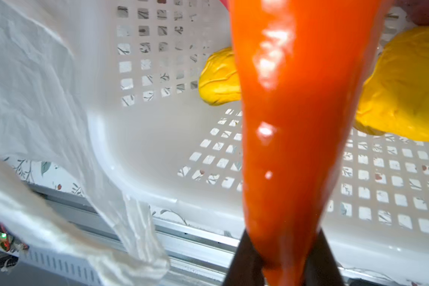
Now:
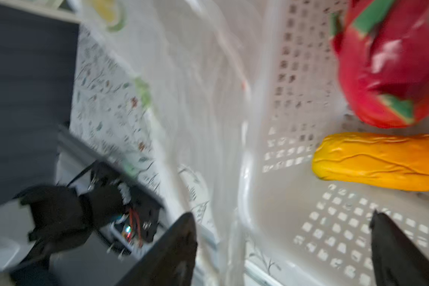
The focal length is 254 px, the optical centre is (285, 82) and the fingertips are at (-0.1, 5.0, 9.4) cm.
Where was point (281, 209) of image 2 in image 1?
[159, 146]
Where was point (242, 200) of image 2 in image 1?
[99, 150]
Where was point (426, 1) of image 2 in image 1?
out of view
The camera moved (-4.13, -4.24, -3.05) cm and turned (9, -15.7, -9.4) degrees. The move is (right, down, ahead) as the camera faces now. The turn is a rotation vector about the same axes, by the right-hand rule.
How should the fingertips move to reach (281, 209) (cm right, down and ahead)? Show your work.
In image 1: (159, 146)
Lens distortion: small
Corrected for the turn = (159, 146) rotated by (-9, 15.7, 9.4) degrees = (222, 167)
Shift in x = 222 - 281 = -59 px
Pixels from centre = 222 - 285 = -63 px
Depth = (focal length · move right - pixels from centre · move ahead) / shift = (254 · (-4.13) - (-63) · (-3.05)) / (-59) = (-1049.02 - 192.15) / (-59) = -1241.17 / (-59) = 21.0 cm
Right of the camera ≈ -0.3 cm
Down from the camera ≈ 9.9 cm
From the fingertips = (right, down, depth) - fingertips = (-0.3, 9.9, 21.0) - (-0.1, 5.0, 9.4) = (-0.2, 4.9, 11.6) cm
Would closing now pinch that exact spot? no
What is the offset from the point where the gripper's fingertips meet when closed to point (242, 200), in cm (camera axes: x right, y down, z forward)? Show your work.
In image 1: (99, 150)
Lens distortion: small
Corrected for the turn = (99, 150) rotated by (-9, 15.7, 9.4) degrees = (174, 158)
Shift in x = 174 - 242 = -68 px
Pixels from centre = 174 - 285 = -111 px
Depth = (focal length · move right - pixels from centre · move ahead) / shift = (254 · (-4.13) - (-111) · (-3.05)) / (-68) = (-1049.02 - 338.55) / (-68) = -1387.57 / (-68) = 20.4 cm
Right of the camera ≈ -3.4 cm
Down from the camera ≈ 8.9 cm
From the fingertips = (right, down, depth) - fingertips = (-3.4, 8.9, 20.4) - (-0.1, 5.0, 9.4) = (-3.3, 3.9, 11.0) cm
Would closing now pinch that exact spot? no
